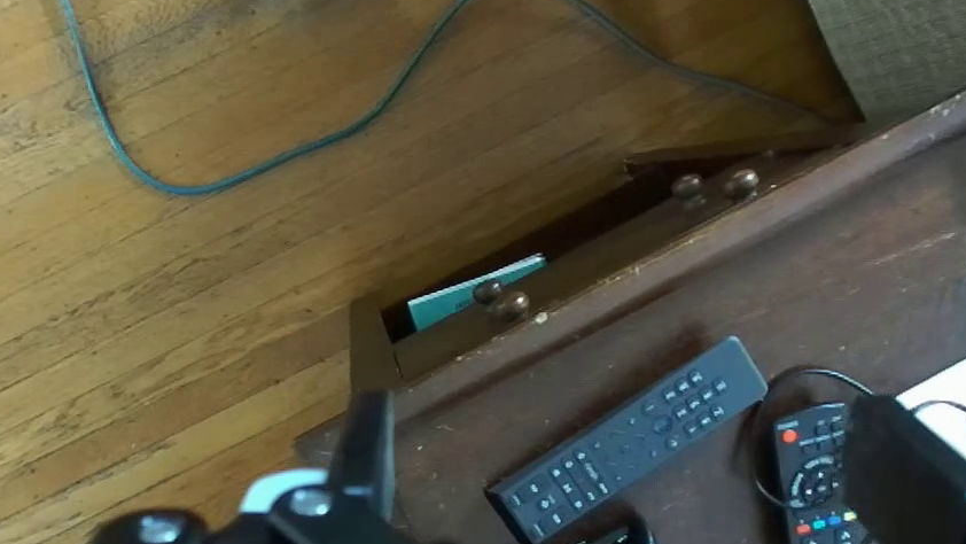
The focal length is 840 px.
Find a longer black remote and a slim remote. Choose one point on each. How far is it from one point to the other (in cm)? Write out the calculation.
Longer black remote: at (823, 495), depth ≈ 53.2 cm
Slim remote: at (633, 438), depth ≈ 51.3 cm
Gap across the image ≈ 12.9 cm
Depth gap = 53.2 - 51.3 = 1.9 cm
Total distance = √(gap across the image² + depth gap²) = √(12.9² + 1.9²) = 13.0 cm
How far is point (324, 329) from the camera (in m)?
1.179
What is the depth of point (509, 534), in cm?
53.6
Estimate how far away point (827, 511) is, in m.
0.534
